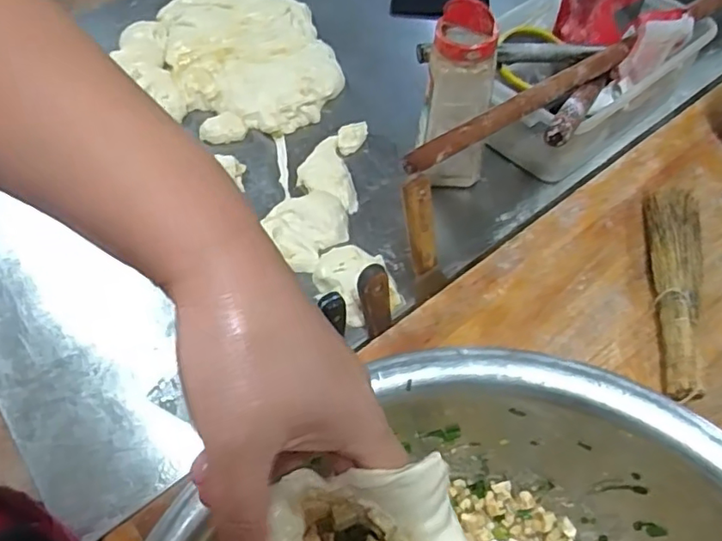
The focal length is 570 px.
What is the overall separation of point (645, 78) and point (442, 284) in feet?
1.161

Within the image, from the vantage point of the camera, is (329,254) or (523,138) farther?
(523,138)

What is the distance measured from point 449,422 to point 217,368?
29.5cm

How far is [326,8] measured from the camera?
98.8cm

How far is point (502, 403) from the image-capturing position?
0.424 m

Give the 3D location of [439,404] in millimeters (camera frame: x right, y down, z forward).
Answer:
(61, 104, 435)

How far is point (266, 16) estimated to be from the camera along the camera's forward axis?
3.055ft

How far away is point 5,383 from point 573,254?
0.639 m

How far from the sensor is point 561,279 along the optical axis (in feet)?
2.075

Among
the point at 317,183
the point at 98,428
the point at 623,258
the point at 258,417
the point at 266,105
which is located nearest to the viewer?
the point at 258,417

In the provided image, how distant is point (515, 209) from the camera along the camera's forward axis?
71.3 centimetres

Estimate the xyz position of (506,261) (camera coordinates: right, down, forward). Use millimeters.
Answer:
(166, -10, 646)

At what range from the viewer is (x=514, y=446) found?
463 mm

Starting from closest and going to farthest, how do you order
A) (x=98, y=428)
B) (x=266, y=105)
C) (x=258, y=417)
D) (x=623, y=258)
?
(x=258, y=417) → (x=98, y=428) → (x=623, y=258) → (x=266, y=105)

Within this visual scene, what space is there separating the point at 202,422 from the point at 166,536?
0.195m

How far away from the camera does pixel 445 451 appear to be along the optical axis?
474 mm

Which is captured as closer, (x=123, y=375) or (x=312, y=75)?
(x=123, y=375)

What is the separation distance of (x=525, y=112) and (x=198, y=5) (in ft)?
2.042

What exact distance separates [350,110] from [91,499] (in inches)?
22.64

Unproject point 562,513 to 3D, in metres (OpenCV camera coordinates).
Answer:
(0.170, 0.205, 0.477)

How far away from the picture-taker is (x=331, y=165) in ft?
2.434

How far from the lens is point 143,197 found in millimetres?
204

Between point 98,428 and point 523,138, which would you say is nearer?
point 98,428
